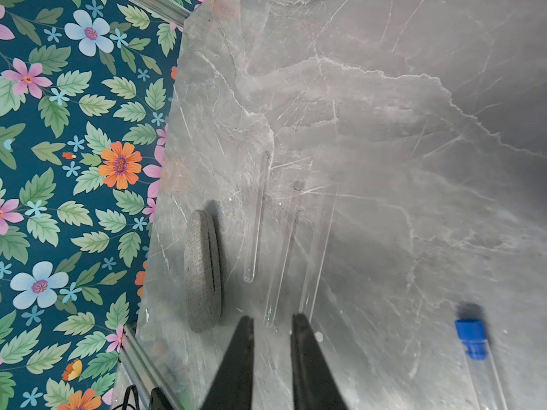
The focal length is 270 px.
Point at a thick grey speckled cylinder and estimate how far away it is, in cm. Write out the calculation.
Location: (201, 271)
Opposite edges: (185, 272), (221, 270)
Size in the image = sqrt((221 - 185)^2 + (272 - 270)^2) = 36 px
Actual size ≈ 5.4 cm
Distance = focal length * actual size / size in the image = 270 * 5.4 / 36 = 40.5 cm
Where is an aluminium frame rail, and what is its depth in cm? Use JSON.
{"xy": [144, 363], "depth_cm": 53.3}
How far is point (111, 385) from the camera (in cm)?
64.8
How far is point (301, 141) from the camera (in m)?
0.321
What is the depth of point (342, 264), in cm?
25.8
